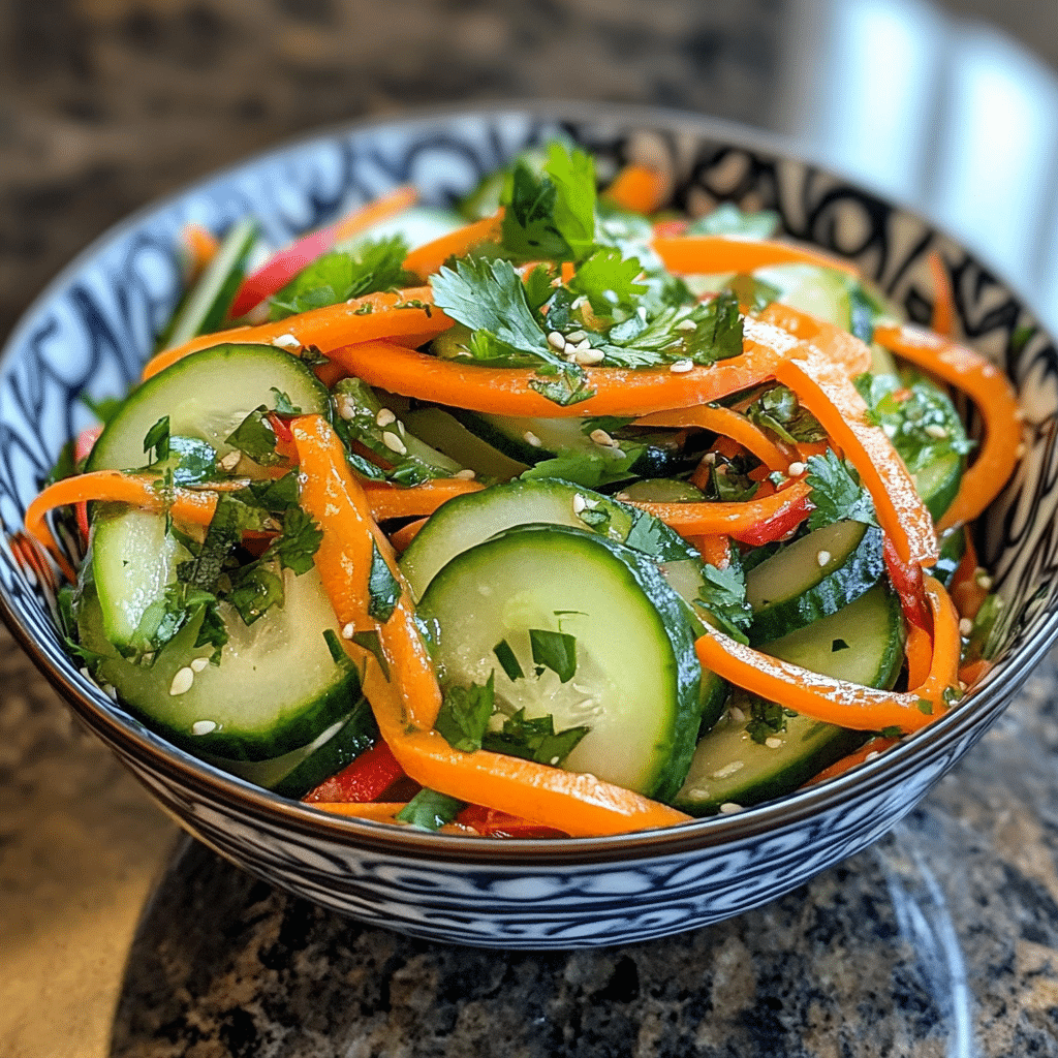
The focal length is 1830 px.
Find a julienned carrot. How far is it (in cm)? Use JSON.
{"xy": [597, 379], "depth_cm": 30.0}
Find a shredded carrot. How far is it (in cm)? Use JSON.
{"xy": [327, 324], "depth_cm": 31.2}
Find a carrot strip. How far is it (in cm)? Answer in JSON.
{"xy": [419, 679], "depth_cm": 27.8}
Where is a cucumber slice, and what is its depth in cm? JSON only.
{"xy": [604, 633], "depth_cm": 27.6}
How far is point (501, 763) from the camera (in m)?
0.272
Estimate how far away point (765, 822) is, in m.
0.261
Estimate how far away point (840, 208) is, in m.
0.410
